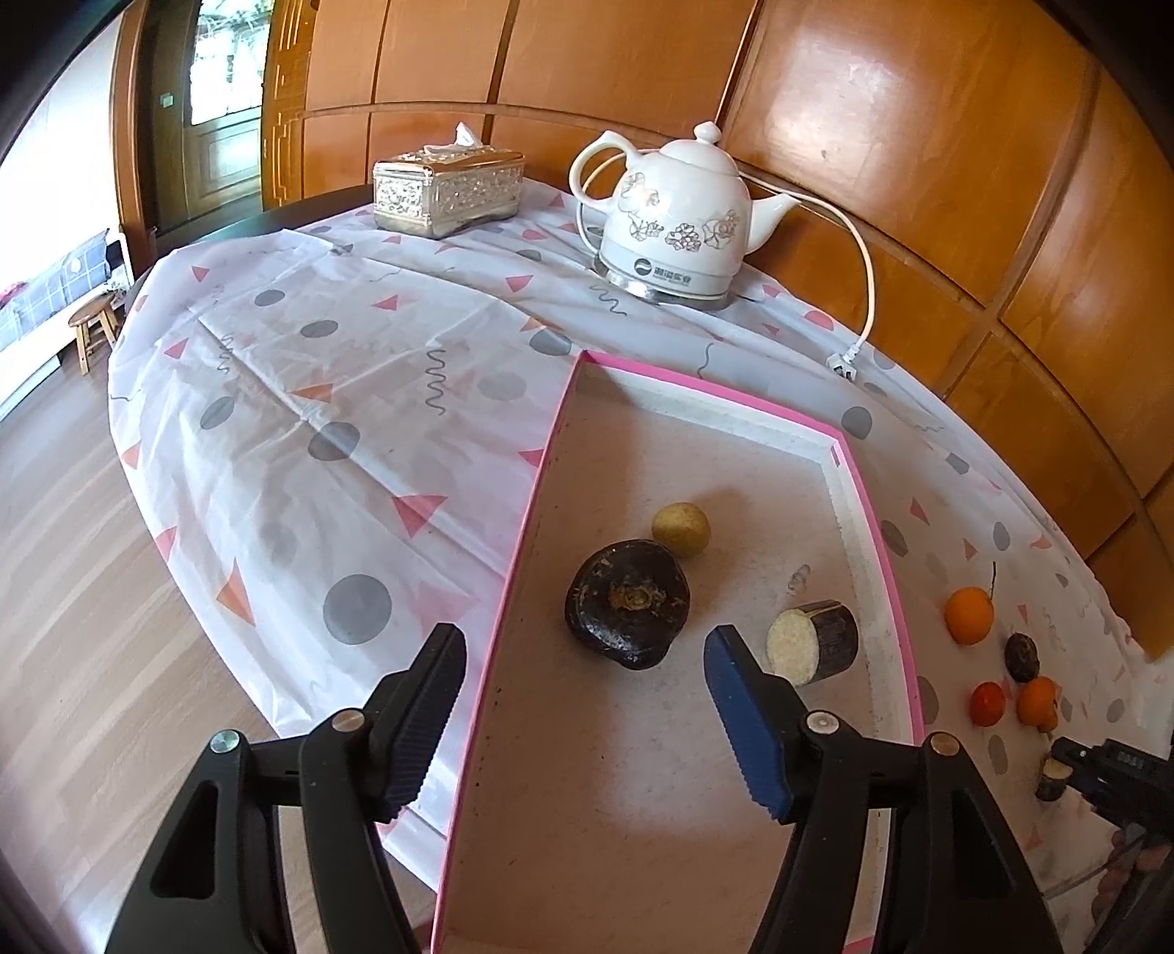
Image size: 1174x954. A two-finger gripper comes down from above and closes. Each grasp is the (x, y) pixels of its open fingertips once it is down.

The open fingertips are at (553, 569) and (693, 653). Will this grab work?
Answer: Yes

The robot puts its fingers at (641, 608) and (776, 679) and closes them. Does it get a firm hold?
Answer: No

